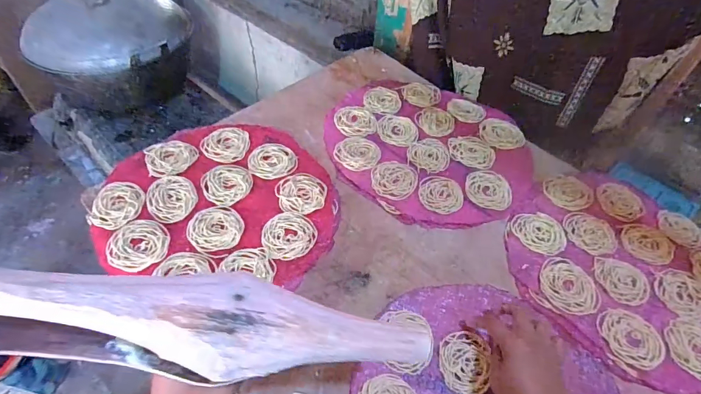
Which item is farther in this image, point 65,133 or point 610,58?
point 65,133

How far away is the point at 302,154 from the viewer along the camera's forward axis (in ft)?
2.192

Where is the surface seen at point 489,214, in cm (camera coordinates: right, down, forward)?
(22.4, 2.8, 63.4)

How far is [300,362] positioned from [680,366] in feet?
1.691

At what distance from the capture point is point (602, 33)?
0.598m

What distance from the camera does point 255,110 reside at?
729 mm

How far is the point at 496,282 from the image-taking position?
0.562 meters

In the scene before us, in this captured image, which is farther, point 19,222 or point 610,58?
point 19,222

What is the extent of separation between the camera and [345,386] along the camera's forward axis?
461 mm

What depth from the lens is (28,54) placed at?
1.094 metres

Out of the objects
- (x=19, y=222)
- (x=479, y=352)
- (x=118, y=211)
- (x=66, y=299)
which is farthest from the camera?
(x=19, y=222)

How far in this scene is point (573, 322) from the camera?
1.715 ft

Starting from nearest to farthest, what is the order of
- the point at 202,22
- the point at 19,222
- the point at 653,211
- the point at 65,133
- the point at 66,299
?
the point at 66,299
the point at 653,211
the point at 65,133
the point at 202,22
the point at 19,222

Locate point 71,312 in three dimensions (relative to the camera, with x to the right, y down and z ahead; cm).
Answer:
(-16.0, 6.7, 22.6)

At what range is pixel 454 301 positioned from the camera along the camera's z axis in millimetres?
533

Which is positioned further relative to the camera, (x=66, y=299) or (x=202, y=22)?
(x=202, y=22)

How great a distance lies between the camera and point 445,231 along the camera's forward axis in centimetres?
60.9

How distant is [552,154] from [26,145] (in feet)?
8.473

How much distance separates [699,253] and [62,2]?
155.5 cm

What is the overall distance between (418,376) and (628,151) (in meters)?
0.650

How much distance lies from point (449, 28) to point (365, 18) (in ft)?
1.326

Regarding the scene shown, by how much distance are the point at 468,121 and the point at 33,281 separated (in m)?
0.694

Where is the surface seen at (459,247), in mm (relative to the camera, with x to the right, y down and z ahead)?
(165, 76, 596)
